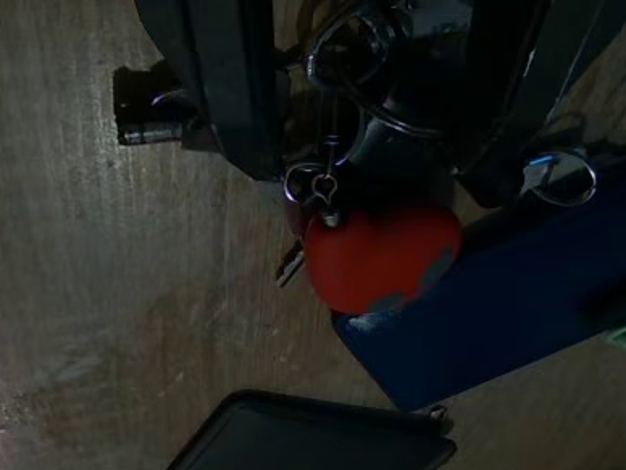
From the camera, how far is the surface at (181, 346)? 7.5in.
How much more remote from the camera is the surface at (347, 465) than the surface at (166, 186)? 4.0in.
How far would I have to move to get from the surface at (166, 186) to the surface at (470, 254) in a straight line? 3.4in.
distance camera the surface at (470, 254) 7.2in.
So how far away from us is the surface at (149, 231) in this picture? 6.3in.
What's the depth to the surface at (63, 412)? 7.8in.
